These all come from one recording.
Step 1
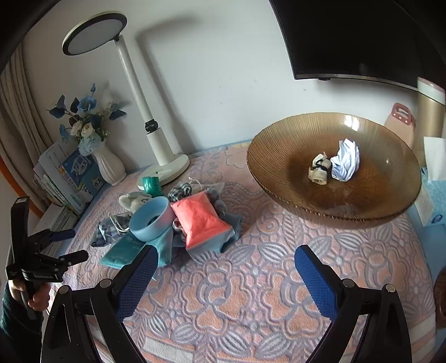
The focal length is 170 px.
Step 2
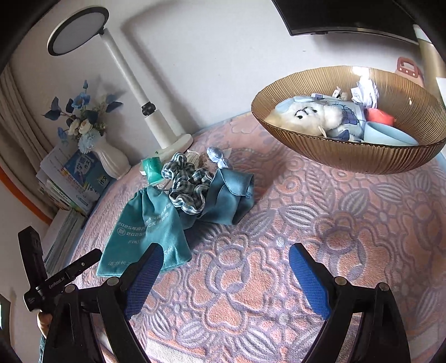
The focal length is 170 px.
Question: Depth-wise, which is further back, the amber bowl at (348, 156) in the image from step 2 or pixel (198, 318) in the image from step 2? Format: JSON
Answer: {"result": "pixel (198, 318) in the image from step 2"}

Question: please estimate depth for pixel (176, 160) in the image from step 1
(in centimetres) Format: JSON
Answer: {"result_cm": 46.0}

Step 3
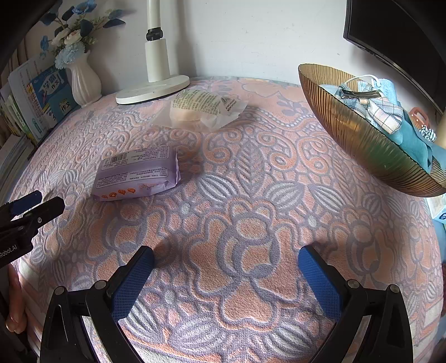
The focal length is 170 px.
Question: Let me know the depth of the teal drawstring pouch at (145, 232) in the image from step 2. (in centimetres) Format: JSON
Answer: {"result_cm": 16.4}

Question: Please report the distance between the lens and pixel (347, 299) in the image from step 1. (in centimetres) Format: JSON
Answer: {"result_cm": 5.0}

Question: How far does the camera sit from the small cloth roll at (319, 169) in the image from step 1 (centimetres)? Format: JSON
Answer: {"result_cm": 24.3}

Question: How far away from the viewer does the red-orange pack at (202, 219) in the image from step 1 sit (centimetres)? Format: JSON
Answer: {"result_cm": 18.4}

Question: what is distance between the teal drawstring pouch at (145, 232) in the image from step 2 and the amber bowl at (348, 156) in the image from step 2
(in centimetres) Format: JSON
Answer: {"result_cm": 19.4}

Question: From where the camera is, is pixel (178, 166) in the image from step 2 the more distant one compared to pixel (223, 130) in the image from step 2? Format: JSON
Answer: {"result": false}

